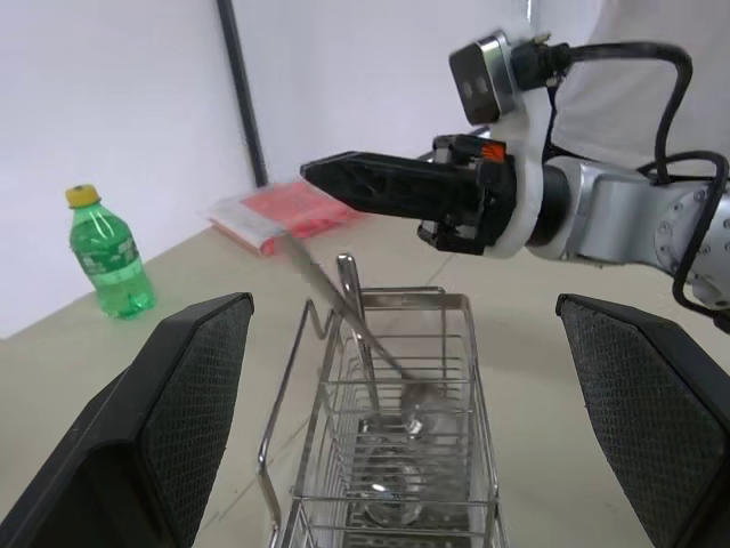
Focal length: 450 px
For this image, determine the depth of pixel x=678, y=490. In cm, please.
About 6.5 cm

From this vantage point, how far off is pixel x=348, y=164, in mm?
About 213 mm

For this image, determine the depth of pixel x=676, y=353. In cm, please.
About 6.8 cm

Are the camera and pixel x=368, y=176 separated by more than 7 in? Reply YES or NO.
YES

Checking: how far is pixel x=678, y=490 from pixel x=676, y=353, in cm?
About 1.9 cm

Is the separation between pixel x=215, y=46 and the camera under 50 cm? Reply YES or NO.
NO

